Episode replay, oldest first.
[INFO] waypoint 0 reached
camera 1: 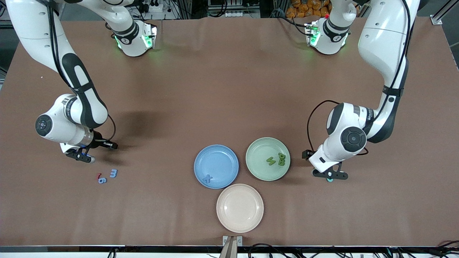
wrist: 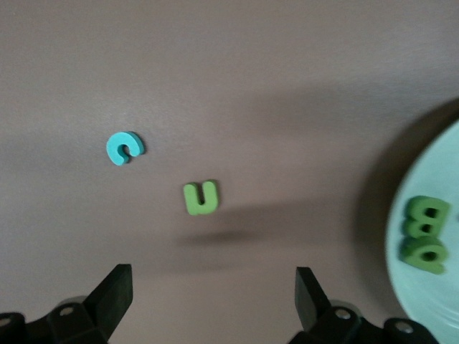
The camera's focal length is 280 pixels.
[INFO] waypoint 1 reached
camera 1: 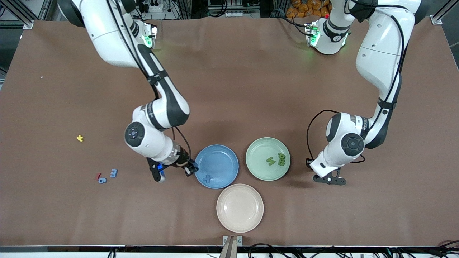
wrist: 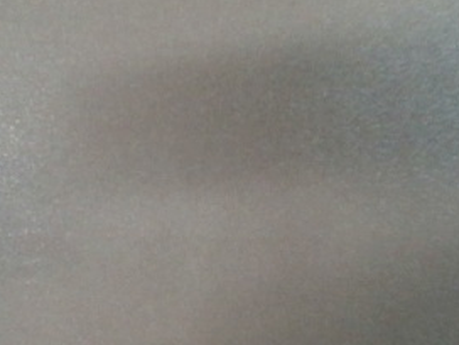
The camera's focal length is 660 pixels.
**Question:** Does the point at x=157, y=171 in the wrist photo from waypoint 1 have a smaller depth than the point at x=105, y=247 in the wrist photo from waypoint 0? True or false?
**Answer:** True.

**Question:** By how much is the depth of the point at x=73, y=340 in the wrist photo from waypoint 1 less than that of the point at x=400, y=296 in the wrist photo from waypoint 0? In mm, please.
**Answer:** 40 millimeters.

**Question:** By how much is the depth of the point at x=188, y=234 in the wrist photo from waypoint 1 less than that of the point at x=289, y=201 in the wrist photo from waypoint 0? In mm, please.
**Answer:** 56 millimeters.

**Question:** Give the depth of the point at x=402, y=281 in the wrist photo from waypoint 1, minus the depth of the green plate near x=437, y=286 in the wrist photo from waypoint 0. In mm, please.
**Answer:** -48 millimeters.

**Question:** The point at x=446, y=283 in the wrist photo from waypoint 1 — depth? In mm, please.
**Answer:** Roughly 160 millimeters.

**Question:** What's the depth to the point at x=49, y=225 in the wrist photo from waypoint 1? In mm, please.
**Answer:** Roughly 151 millimeters.

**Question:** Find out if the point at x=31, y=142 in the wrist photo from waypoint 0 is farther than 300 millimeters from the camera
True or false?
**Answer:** False.

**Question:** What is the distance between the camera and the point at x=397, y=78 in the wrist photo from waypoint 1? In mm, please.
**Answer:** Roughly 157 millimeters.

